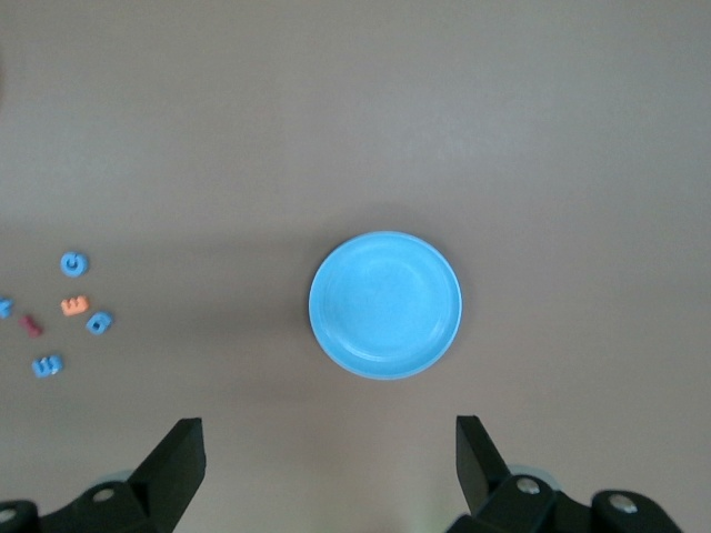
For alignment with the blue plate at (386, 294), would you move the gripper left or right? Right.
Tool tip moves 70 cm along its heading. Still short of the blue plate afterwards? Answer yes or no. No.
